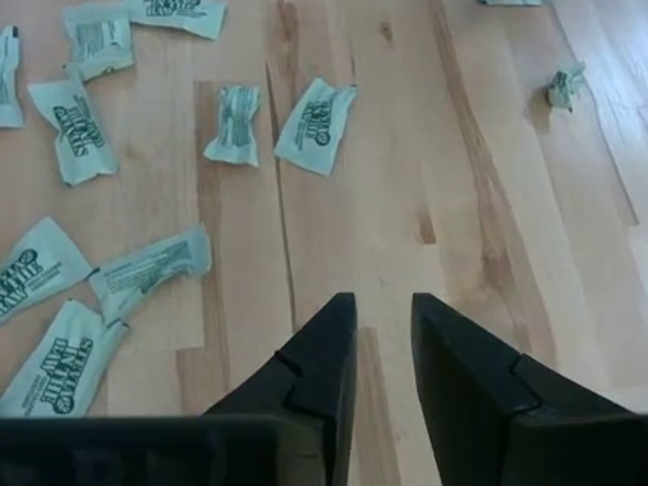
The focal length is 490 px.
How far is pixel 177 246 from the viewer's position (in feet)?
0.835

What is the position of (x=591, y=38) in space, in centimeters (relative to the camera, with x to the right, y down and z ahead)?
(20.5, -15.7, 36.1)

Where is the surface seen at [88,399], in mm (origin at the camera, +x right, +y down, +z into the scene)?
(-105, 70, 224)

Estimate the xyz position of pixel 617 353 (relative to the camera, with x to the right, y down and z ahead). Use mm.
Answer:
(169, 64, 275)

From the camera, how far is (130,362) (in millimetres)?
234

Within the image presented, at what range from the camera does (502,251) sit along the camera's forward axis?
0.938ft

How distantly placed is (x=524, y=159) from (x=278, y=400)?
294 millimetres

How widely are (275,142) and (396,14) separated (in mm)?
137

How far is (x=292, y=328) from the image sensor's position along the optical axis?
0.825ft

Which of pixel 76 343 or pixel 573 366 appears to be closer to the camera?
pixel 76 343

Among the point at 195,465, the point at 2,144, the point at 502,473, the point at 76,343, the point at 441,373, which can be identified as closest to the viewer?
the point at 195,465

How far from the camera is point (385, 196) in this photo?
0.937ft

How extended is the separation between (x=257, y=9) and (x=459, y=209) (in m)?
0.182

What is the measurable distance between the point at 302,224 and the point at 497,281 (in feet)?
0.382

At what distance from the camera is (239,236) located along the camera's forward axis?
263 mm

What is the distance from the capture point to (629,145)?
1.085 ft

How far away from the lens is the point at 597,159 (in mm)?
322

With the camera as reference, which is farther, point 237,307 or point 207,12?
point 207,12

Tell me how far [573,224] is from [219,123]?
0.223 meters

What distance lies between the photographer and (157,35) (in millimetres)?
297

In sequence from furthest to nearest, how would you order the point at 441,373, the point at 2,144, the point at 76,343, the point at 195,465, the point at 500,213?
the point at 500,213 > the point at 2,144 > the point at 76,343 > the point at 441,373 > the point at 195,465

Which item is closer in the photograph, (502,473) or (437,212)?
(502,473)

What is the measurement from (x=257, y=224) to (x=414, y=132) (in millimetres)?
116
